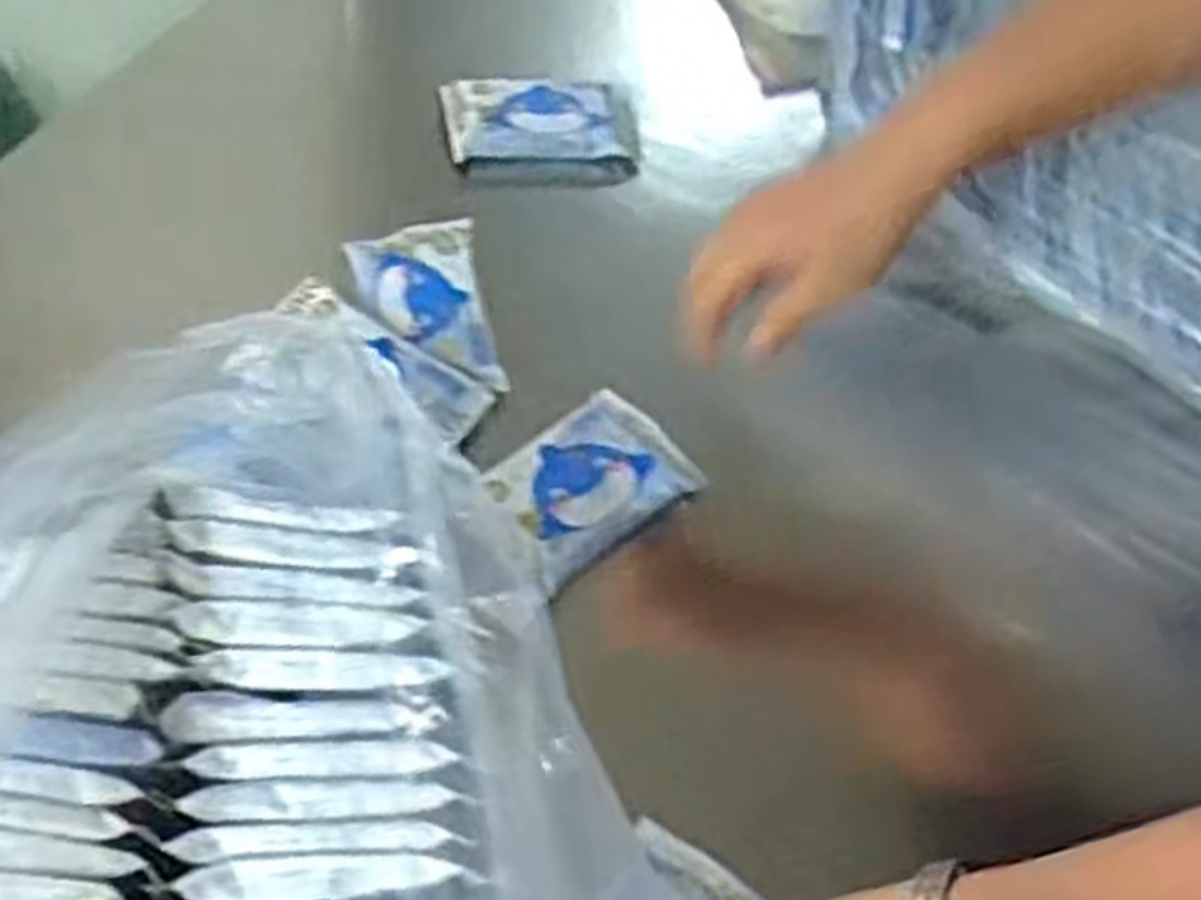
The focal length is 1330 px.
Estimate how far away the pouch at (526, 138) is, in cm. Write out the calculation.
Edges: (445, 129), (638, 133)
Real size ≈ 14.1 cm
Size in the image = √((638 − 445)² + (133 − 129)²) = 193 px
Distance = focal length × real size / size in the image = 1330 × 14.1 / 193 = 97.2 cm
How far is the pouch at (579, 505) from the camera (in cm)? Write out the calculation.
Edges: (544, 584), (700, 470)
Real size ≈ 11.2 cm
Size in the image = √((700 − 544)² + (584 − 470)²) = 193 px
Distance = focal length × real size / size in the image = 1330 × 11.2 / 193 = 77.2 cm
